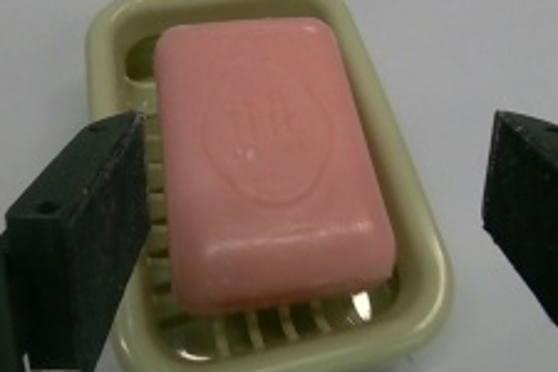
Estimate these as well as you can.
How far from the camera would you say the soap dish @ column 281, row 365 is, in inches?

4.7 inches

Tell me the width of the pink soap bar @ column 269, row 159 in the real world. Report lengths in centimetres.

5.0 centimetres

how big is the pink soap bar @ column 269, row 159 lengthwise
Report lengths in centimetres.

7.5 centimetres

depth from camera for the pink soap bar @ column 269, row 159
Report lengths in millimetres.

130 millimetres

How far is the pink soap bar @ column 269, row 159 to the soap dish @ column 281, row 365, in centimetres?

4.6 centimetres

